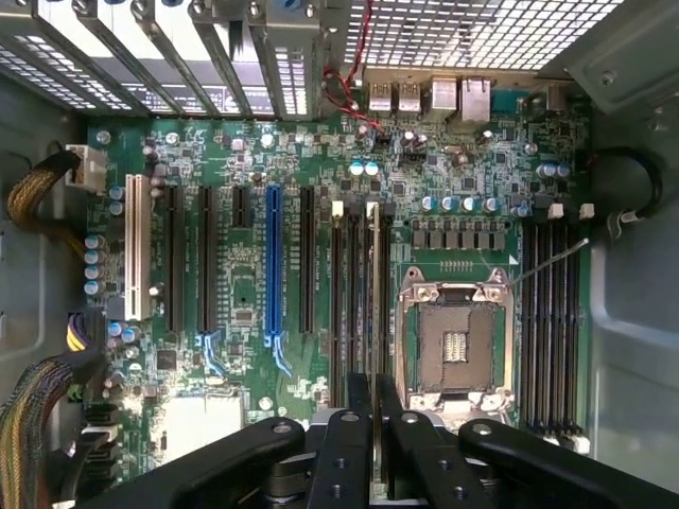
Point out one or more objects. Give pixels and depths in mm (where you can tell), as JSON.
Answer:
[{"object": "empty processor socket", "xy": [456, 340], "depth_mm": 269}, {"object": "ram", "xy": [372, 297]}]

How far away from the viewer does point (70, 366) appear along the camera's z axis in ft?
0.620

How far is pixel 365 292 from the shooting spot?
0.868 ft

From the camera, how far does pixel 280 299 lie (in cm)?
26.0

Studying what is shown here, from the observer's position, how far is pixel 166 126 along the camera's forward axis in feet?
0.848

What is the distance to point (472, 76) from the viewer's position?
238mm

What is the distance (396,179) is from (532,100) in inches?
3.92

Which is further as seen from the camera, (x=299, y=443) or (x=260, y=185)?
(x=260, y=185)

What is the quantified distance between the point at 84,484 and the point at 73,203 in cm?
16.5

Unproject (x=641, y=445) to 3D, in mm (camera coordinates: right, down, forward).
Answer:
(171, 105, 233)

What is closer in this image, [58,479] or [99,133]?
[58,479]

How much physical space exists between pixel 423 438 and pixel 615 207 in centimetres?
23.0

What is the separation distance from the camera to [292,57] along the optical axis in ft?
0.582

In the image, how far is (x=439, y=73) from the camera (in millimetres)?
234

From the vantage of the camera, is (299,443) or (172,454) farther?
(172,454)

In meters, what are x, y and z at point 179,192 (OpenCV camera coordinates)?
(-0.096, -0.041, 0.252)

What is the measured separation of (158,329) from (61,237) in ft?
0.252

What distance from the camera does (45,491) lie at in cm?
18.7
